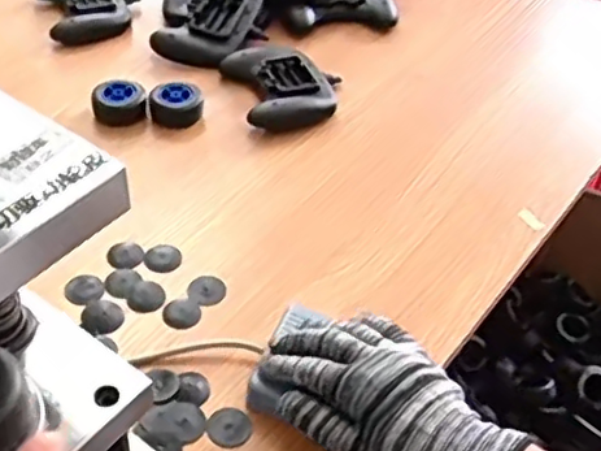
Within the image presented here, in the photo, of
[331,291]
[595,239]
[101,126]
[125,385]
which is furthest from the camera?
[595,239]

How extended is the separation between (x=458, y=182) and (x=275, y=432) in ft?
1.128

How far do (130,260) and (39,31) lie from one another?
391 millimetres

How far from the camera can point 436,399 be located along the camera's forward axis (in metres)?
0.481

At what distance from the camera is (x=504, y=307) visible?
1138 millimetres

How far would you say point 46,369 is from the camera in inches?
14.25

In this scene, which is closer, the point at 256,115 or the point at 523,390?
the point at 256,115

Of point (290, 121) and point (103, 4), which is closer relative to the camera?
point (290, 121)

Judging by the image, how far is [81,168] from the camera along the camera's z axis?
0.269 m

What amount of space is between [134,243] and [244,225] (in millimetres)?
98

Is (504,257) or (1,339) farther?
(504,257)

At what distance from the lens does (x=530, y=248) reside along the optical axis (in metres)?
0.695

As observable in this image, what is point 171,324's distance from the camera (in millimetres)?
596

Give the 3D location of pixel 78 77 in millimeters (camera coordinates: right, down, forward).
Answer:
(-248, -164, 877)

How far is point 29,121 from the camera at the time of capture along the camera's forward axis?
287 millimetres

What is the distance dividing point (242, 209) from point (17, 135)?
1.417 feet

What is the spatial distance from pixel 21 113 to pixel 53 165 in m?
0.036

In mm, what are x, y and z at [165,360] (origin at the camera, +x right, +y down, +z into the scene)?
(-98, 98, 566)

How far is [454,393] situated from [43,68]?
0.604m

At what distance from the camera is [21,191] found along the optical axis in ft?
0.844

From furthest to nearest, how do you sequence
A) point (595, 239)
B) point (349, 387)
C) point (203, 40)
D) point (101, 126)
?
point (595, 239) > point (203, 40) > point (101, 126) > point (349, 387)

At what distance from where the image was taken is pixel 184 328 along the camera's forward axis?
1.947ft

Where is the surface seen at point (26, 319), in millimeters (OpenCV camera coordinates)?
(-135, 46, 377)
